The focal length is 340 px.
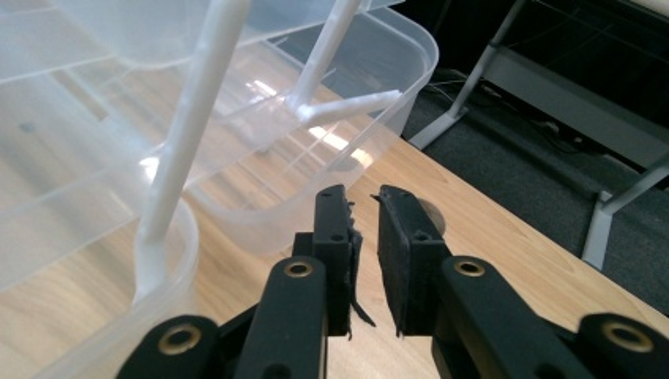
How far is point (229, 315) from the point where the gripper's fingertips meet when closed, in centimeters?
15.9

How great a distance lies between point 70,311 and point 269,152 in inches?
7.66

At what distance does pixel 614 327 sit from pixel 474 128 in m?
1.749

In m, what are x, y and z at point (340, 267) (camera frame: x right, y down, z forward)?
(0.001, 0.018, 0.080)

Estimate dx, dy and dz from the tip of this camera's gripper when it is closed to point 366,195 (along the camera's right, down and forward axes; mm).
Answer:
(23, -1, 214)

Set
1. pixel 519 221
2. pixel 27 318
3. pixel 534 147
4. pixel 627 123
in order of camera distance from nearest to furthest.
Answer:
1. pixel 27 318
2. pixel 519 221
3. pixel 627 123
4. pixel 534 147

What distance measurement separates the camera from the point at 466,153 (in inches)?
59.61

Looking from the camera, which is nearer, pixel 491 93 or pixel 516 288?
pixel 516 288

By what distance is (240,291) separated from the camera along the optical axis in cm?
23.9

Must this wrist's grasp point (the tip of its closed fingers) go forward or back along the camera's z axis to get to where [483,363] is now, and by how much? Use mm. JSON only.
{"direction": "back", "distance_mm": 59}

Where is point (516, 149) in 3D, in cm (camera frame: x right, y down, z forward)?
(87.0, -19.1, 162.4)

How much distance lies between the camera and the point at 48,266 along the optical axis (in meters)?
0.219

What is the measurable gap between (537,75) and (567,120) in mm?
224

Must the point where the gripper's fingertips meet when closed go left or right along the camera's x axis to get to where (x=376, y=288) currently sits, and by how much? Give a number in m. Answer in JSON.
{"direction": "right", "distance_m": 0.024}

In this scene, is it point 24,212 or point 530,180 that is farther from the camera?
point 530,180

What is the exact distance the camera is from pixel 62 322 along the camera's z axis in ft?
0.660

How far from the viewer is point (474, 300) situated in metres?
0.062

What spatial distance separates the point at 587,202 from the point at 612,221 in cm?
11.6

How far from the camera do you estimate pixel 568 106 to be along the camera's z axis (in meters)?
1.338

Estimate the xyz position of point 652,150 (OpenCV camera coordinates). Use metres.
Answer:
(1.168, -0.142, 1.249)

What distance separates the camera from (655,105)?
4.716 ft

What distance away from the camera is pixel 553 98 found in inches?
53.49

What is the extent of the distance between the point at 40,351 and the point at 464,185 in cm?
36.6

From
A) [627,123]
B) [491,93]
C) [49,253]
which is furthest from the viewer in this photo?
[491,93]

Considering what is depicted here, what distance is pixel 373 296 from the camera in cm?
26.0

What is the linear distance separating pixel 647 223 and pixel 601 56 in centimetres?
74.7

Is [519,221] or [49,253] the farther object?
[519,221]
